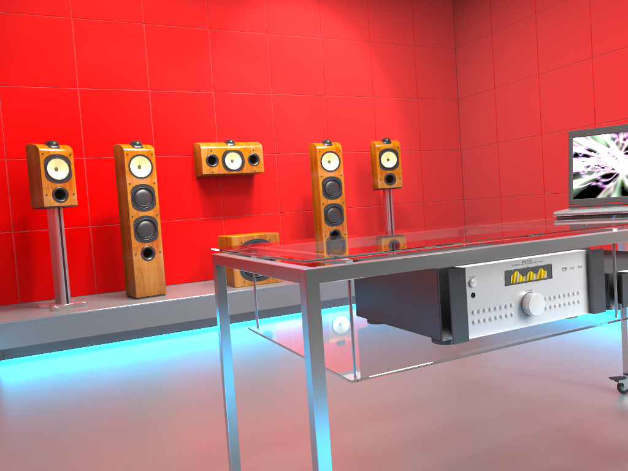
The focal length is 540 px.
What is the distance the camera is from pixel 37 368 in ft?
9.79

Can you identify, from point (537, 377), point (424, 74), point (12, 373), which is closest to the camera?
point (537, 377)

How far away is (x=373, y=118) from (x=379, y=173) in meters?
0.81

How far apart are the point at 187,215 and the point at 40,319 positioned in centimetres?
144

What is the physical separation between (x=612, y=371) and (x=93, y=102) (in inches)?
144

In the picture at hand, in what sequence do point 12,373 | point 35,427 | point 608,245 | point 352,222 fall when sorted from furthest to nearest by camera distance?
point 352,222, point 608,245, point 12,373, point 35,427

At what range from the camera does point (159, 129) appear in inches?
164

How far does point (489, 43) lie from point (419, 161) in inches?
48.7

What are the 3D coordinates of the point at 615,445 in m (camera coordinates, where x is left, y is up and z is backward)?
(-0.90, -0.63, -1.63)

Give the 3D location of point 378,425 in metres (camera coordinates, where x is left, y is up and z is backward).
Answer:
(-0.23, -0.66, -1.90)

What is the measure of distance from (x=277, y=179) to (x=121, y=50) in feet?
5.09

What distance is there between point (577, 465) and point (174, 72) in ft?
12.4

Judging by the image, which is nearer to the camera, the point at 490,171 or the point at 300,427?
the point at 300,427

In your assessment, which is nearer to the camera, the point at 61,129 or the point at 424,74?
the point at 61,129

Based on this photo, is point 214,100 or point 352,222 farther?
point 352,222

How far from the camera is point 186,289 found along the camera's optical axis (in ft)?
12.8

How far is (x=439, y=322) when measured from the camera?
106cm

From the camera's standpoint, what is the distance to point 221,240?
4.04 metres

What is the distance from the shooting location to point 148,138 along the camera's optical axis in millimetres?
4145

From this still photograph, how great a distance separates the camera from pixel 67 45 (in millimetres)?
3888

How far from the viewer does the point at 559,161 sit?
4.43 metres

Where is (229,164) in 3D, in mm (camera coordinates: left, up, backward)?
(651, 547, -4200)

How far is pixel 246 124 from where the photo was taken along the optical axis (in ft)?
14.7
